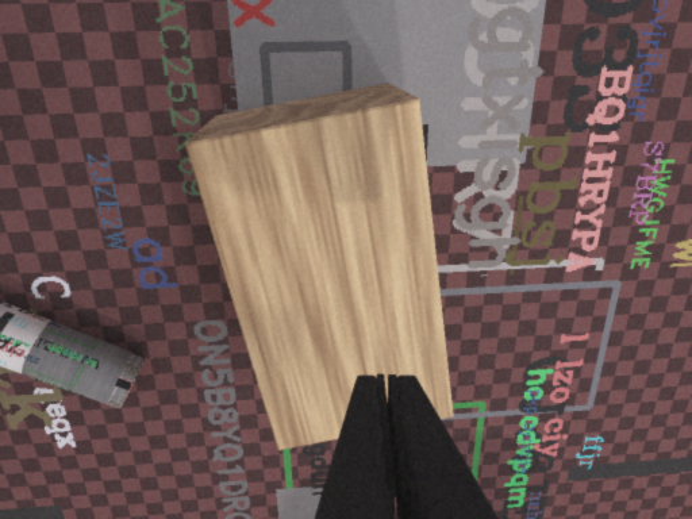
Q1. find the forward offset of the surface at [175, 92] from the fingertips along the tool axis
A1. ~8.8 centimeters

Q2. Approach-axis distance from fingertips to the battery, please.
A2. ~6.8 centimeters

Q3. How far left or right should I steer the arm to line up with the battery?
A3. 11.0 centimeters to the left

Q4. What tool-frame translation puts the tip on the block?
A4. 1.4 centimeters to the left, 1.4 centimeters up, 4.4 centimeters forward

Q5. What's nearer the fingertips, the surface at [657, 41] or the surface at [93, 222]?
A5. The surface at [93, 222]

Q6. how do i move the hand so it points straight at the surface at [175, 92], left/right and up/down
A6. 6.6 centimeters to the left, 5.3 centimeters up

